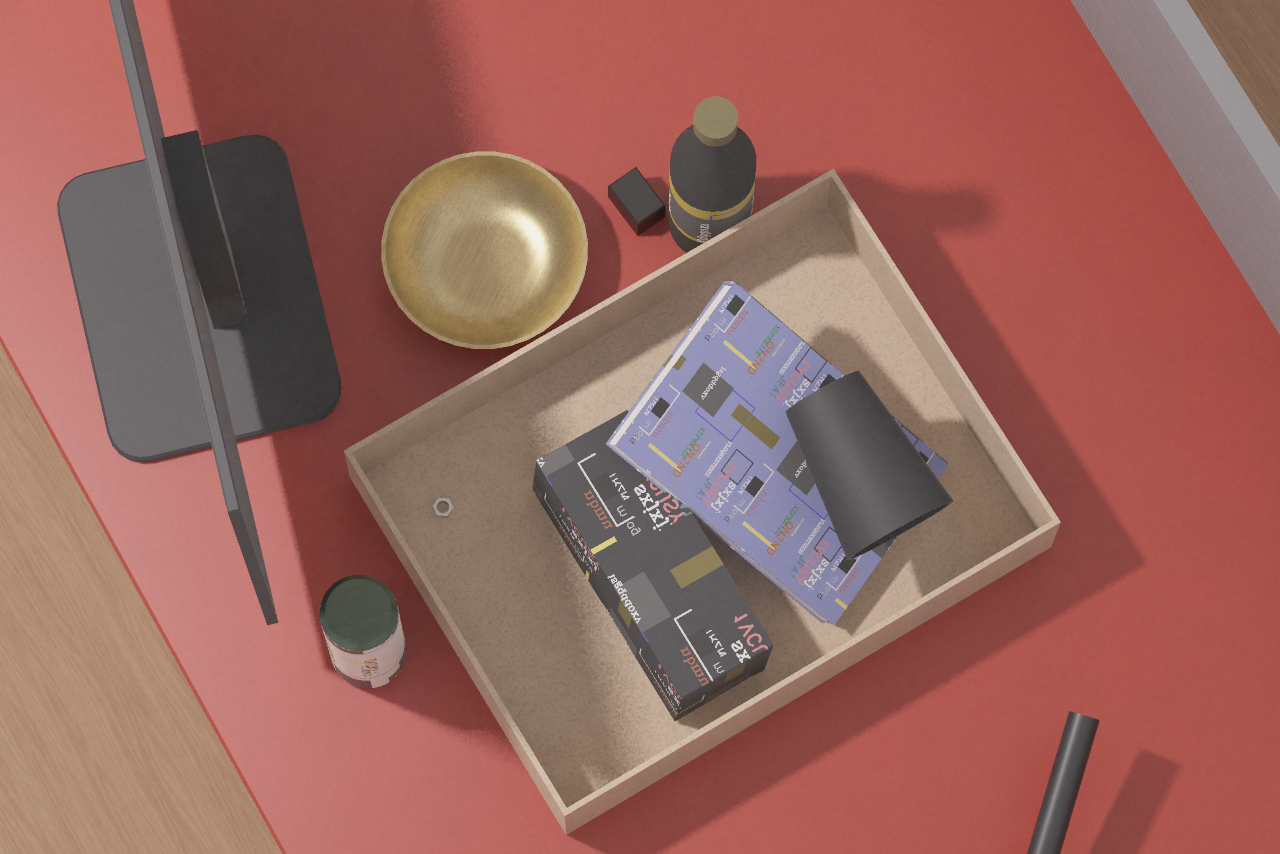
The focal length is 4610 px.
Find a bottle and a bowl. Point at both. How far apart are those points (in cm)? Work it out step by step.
Bottle: pixel (710, 175), depth ≈ 316.3 cm
Bowl: pixel (484, 250), depth ≈ 331.8 cm
Gap across the image ≈ 16.7 cm
Depth gap = 331.8 − 316.3 = 15.5 cm
Straight-line distance = √(gap across the image² + depth gap²) = √(16.7² + 15.5²) = 22.8 cm
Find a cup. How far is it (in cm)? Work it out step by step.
Pixel: (863, 465)
Edges: (821, 388), (901, 533)
Size in the image = √((901 − 821)² + (533 − 388)²) = 166 px
Physical size ≈ 11.4 cm
Distance from the camera = focal length × physical size ÷ size in the image = 4610 × 11.4 ÷ 166 = 316.6 cm
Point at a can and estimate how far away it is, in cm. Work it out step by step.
Pixel: (363, 631)
Edges: (326, 640), (400, 622)
Size in the image = √((400 − 326)² + (640 − 622)²) = 76 px
Physical size ≈ 5.1 cm
Distance from the camera = focal length × physical size ÷ size in the image = 4610 × 5.1 ÷ 76 = 309.4 cm
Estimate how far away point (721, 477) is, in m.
3.195
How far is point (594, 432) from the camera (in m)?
3.211
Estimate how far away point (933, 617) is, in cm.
325.4
